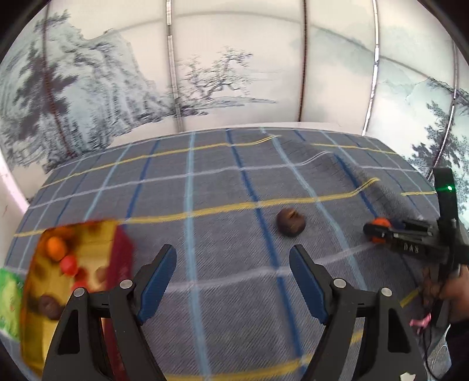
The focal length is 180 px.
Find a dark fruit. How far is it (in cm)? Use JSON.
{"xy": [290, 222], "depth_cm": 21.8}
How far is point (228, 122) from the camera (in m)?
0.649
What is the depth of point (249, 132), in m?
0.484
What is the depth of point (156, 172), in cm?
35.1
